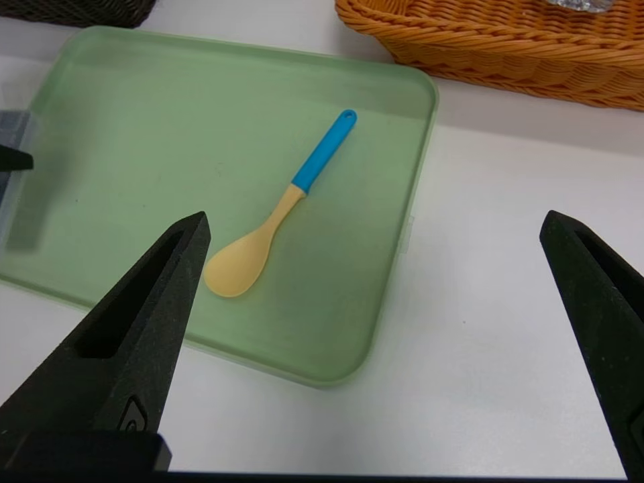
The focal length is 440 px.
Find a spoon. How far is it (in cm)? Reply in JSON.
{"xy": [235, 265], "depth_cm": 33.7}
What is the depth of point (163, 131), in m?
0.399
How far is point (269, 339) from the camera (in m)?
0.321
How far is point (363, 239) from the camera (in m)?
0.335
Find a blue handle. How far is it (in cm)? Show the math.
Pixel: (313, 166)
Edges: (299, 187), (352, 110)
Span in the image = √((352 − 299)² + (187 − 110)²) = 93 px
Physical span ≈ 7.7 cm
Distance = focal length × physical span / span in the image = 440 × 7.7 / 93 = 36.4 cm
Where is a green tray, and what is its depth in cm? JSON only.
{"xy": [188, 119], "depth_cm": 40.0}
